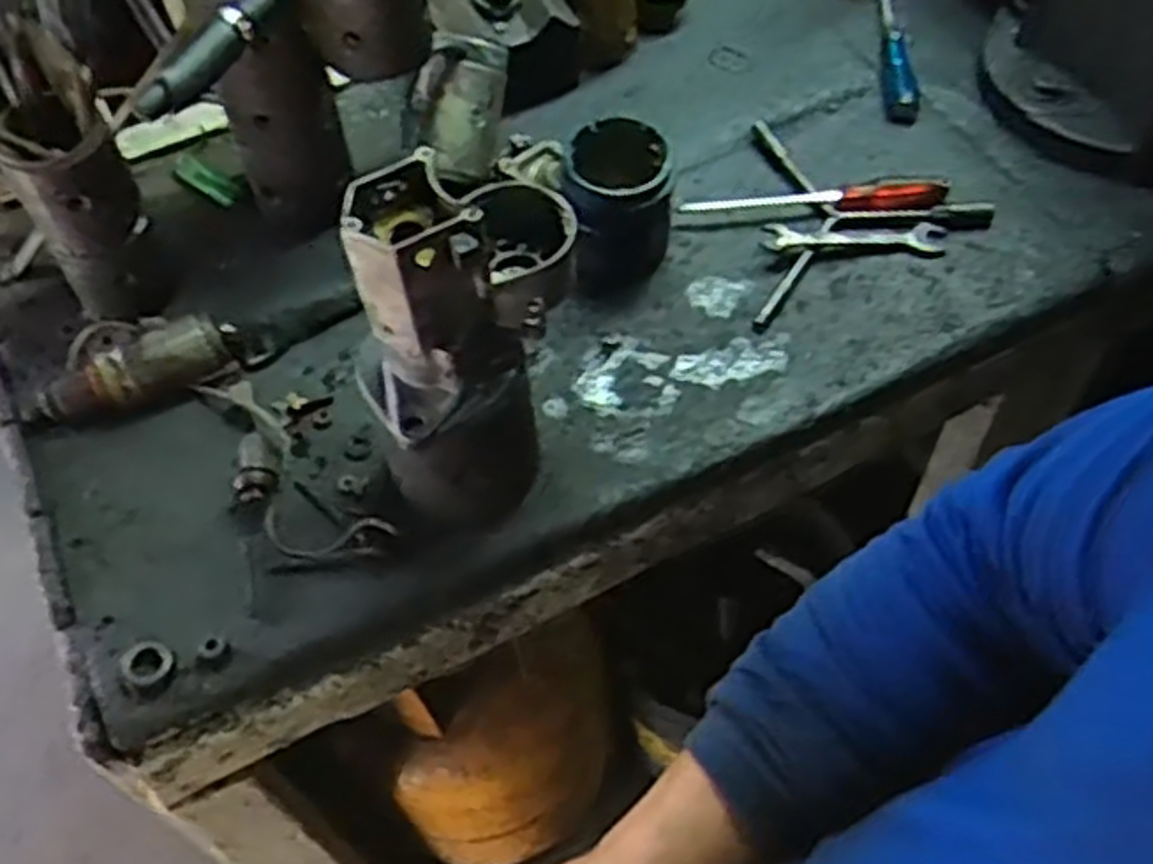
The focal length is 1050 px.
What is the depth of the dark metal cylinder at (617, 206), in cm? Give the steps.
Opposite edges: (608, 117), (631, 286)
Physical size across the line of sight ≈ 14.1 cm
Apparent size = √((631 − 608)² + (286 − 117)²) = 171 px
Distance from the camera = focal length × physical size ÷ apparent size = 1050 × 14.1 ÷ 171 = 86.6 cm
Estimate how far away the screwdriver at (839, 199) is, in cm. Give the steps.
Opposite edges: (682, 204), (946, 201)
Physical size across the line of sight ≈ 23.0 cm
Apparent size = √((946 − 682)² + (204 − 201)²) = 264 px
Distance from the camera = focal length × physical size ÷ apparent size = 1050 × 23.0 ÷ 264 = 91.5 cm
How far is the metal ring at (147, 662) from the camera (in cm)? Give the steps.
Opposite edges: (118, 663), (175, 663)
Physical size across the line of sight ≈ 3.9 cm
Apparent size = 175 − 118 = 57 px
Distance from the camera = focal length × physical size ÷ apparent size = 1050 × 3.9 ÷ 57 = 71.8 cm
